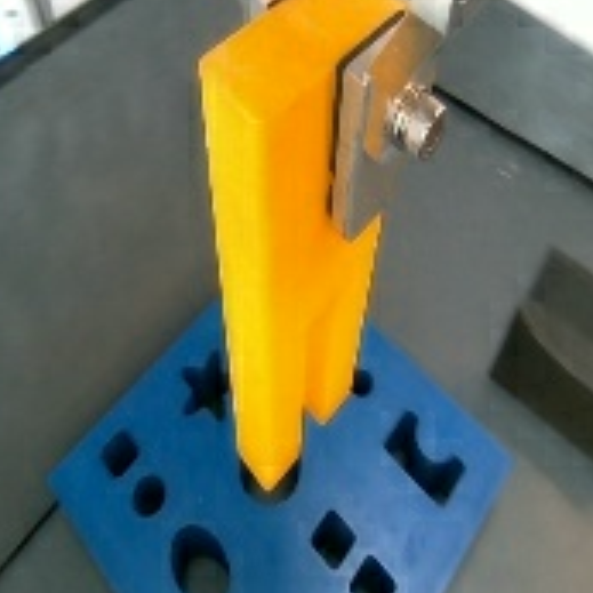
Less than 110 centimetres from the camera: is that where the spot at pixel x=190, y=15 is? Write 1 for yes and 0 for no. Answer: 1
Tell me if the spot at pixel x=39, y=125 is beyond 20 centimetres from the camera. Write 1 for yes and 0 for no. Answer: 1
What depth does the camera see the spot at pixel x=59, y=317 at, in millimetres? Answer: Approximately 401 millimetres.
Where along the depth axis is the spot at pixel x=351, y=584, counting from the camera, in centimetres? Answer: The spot at pixel x=351, y=584 sits about 34.7 centimetres away.
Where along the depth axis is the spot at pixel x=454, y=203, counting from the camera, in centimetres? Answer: Maybe 55.6 centimetres.
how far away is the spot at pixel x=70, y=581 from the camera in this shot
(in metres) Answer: About 0.381 metres from the camera.
